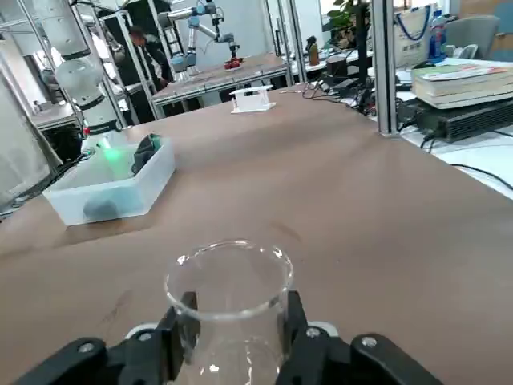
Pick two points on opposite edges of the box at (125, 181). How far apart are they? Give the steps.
True size ~ 33.0 cm
Edge pixels: (45, 195), (172, 173)
Apparent size = sqrt((172 - 45)**2 + (195 - 173)**2) = 129 px
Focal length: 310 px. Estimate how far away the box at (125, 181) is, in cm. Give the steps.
Depth = focal length * true size / apparent size = 310 * 33.0 / 129 = 79.3 cm
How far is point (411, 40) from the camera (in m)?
1.60
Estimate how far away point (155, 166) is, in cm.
83.9
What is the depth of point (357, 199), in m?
0.60
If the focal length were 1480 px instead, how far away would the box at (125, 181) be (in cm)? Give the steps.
Depth = focal length * true size / apparent size = 1480 * 33.0 / 129 = 378.6 cm
